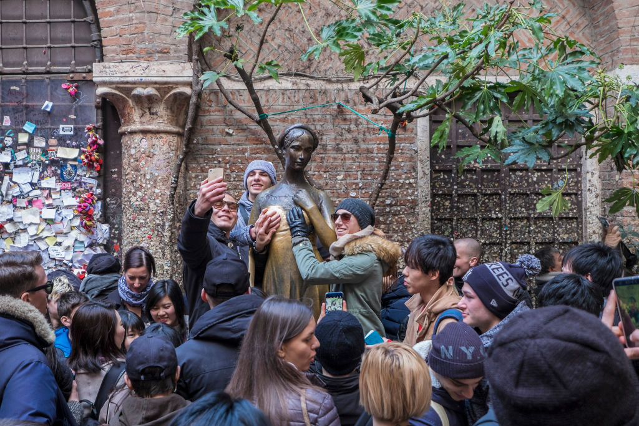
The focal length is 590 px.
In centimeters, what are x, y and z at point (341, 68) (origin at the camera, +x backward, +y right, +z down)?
(-649, 24, -158)

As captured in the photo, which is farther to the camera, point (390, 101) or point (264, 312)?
point (390, 101)

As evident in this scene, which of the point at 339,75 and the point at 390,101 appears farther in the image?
the point at 339,75

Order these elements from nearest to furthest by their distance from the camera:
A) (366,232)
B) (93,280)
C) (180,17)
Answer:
1. (366,232)
2. (93,280)
3. (180,17)

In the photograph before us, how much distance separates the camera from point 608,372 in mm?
1061

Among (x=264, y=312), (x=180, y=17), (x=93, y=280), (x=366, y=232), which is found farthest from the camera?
(x=180, y=17)

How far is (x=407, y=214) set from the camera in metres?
6.41

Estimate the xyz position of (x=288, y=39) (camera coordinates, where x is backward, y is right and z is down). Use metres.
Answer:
(-6.51, -0.34, -1.91)

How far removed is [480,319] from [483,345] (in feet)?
1.13

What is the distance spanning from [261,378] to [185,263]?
162 cm

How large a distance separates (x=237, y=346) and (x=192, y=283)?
1050 millimetres

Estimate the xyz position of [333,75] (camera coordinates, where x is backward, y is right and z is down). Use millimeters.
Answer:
(-6484, 154, -1510)

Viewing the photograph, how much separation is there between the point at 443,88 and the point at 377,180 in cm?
201

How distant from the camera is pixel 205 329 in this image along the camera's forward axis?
2.54 metres

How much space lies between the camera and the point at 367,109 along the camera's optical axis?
6.43 meters

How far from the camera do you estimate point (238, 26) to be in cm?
531

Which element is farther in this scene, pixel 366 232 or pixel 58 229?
pixel 58 229

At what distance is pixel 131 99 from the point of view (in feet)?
19.8

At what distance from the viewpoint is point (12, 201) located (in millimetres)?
6215

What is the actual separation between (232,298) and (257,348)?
1.89 feet

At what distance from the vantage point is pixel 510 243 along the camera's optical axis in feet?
21.5

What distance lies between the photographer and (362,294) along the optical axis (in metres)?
3.48

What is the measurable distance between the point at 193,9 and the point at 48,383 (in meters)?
4.76
